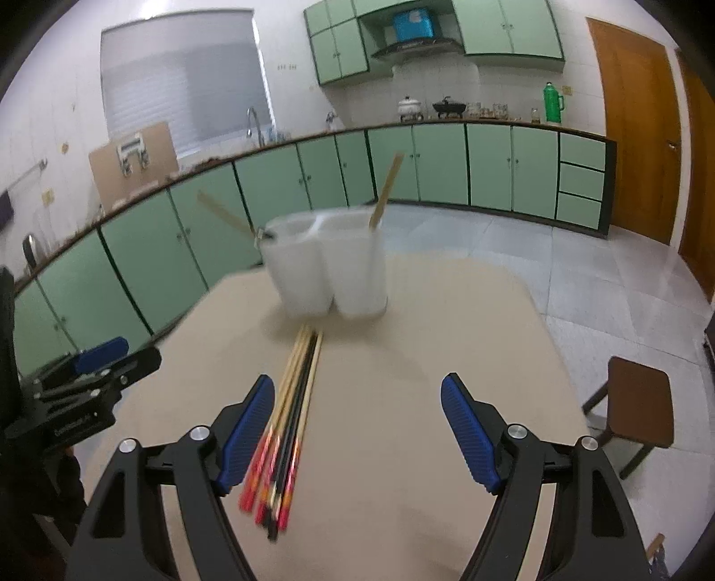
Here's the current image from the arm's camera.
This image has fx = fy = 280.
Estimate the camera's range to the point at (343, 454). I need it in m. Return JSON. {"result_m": 0.2}
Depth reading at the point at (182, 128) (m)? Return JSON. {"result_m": 1.4}
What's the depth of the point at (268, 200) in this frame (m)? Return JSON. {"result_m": 1.6}
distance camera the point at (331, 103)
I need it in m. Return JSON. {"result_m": 2.3}
